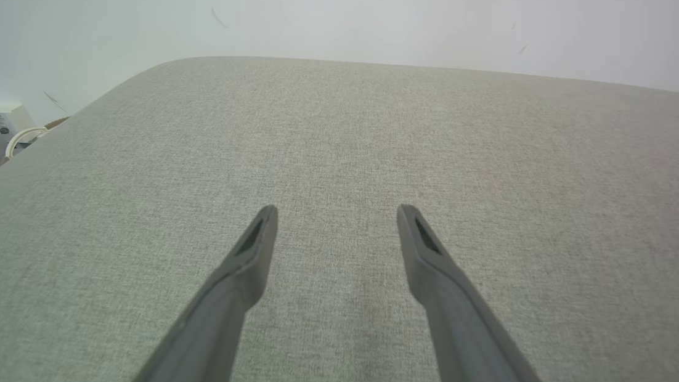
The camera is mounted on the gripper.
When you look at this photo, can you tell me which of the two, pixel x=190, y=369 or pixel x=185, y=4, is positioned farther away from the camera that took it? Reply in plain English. That would be pixel x=185, y=4.
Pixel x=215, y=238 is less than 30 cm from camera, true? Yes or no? yes
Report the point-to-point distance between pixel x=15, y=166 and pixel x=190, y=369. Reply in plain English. I get 29.5 cm.
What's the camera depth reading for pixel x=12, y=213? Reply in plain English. Estimated at 18.1 cm.
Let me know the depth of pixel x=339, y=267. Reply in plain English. Roughly 15.7 cm.
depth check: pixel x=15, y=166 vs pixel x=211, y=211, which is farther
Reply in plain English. Pixel x=15, y=166 is more distant.
